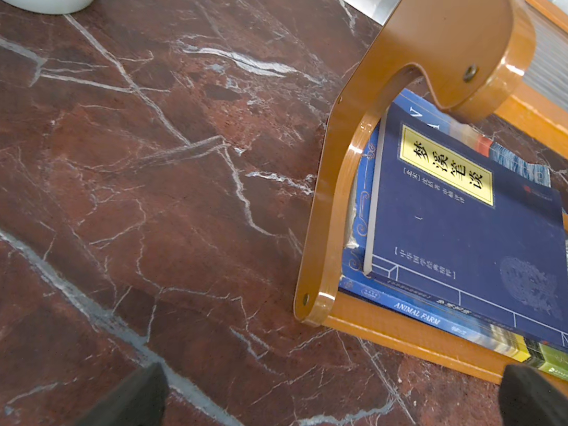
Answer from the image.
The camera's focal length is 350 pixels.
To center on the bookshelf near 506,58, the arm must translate right.
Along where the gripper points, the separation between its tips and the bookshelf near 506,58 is 6cm.
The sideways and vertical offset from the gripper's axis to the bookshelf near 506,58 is 6cm to the right and 7cm up.
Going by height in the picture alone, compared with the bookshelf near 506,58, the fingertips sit lower.
